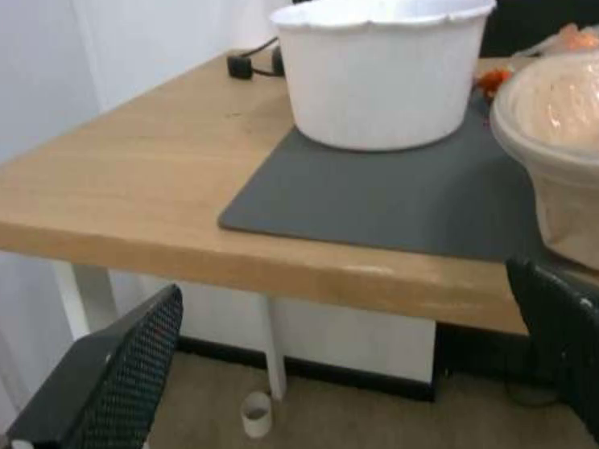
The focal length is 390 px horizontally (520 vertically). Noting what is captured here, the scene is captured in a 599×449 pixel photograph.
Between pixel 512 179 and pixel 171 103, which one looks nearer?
pixel 512 179

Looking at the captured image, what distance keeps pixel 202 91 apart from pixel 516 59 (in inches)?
19.68

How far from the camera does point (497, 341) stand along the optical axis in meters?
1.168

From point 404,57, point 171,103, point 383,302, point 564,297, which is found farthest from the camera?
point 171,103

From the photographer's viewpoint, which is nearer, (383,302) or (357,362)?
(383,302)

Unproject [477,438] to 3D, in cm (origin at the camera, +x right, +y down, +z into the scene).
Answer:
(47.2, 42.5, 101.1)

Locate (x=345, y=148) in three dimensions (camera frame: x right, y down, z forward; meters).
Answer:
(0.046, -0.055, 0.390)

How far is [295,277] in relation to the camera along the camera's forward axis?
0.257 metres

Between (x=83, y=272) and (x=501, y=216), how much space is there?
0.430m

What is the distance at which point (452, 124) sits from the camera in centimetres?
39.1

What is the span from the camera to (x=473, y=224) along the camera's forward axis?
0.270 m

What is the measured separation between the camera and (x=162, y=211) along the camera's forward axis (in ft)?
1.073

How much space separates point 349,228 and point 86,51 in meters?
1.006

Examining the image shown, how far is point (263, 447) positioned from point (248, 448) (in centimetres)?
4.2

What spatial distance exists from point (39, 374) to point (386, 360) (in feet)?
2.996

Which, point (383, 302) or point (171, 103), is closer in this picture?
point (383, 302)

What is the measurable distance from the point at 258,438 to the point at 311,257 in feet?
3.010

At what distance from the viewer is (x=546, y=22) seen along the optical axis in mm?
637

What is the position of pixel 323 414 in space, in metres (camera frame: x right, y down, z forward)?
(0.069, 0.405, 1.102)

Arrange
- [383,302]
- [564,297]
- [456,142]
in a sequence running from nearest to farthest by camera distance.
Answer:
[564,297] < [383,302] < [456,142]

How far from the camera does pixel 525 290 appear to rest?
10.8 centimetres

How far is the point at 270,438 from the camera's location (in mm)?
1060

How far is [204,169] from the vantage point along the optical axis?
38.8 cm
